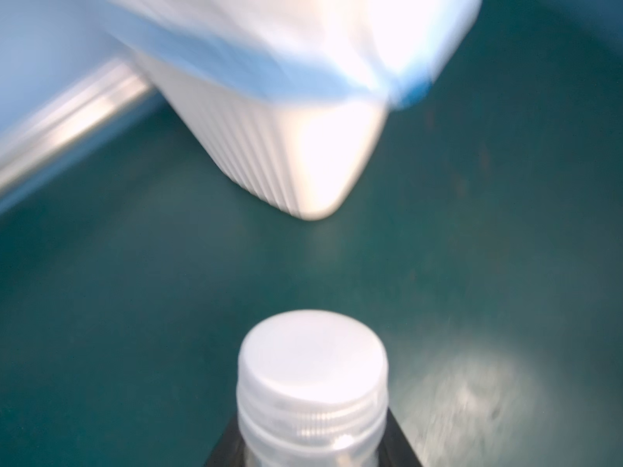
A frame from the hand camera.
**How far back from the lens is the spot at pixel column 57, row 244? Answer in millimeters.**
Depth: 347 mm.

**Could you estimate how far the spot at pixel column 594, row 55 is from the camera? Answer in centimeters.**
40 cm from the camera.

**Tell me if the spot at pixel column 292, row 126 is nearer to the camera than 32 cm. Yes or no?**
Yes

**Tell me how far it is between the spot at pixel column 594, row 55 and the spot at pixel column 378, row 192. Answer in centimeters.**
Roughly 37 cm in a straight line.

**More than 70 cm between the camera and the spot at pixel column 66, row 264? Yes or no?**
No

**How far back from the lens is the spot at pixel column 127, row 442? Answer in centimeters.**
Around 28 cm.

